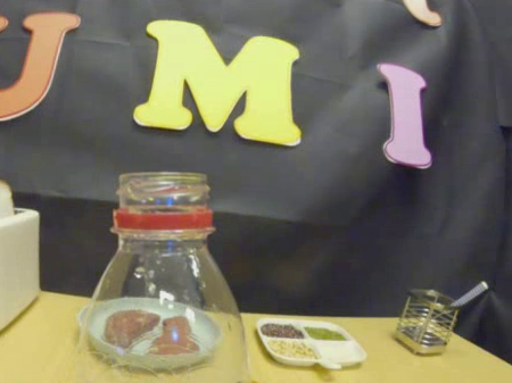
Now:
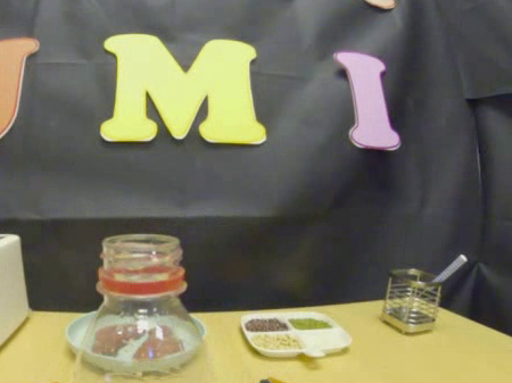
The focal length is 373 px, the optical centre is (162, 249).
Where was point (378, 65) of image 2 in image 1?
[419, 81]
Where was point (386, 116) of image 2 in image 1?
[421, 133]
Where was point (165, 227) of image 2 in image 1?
hidden
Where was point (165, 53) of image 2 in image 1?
[208, 44]
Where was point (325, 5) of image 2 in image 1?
[373, 14]
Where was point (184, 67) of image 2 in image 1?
[226, 60]
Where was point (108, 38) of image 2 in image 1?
[152, 22]
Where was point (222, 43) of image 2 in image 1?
[266, 40]
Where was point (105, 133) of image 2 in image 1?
[138, 117]
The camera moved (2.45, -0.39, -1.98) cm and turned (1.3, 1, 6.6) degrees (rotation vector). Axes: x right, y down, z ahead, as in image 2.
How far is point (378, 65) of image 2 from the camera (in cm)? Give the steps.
Same point in image 1: (419, 81)
Lens distortion: too large to triangulate
Estimated depth: about 75.6 cm
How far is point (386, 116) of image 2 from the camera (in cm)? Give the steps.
Same point in image 1: (421, 133)
Lens distortion: too large to triangulate
Estimated depth: about 77.1 cm
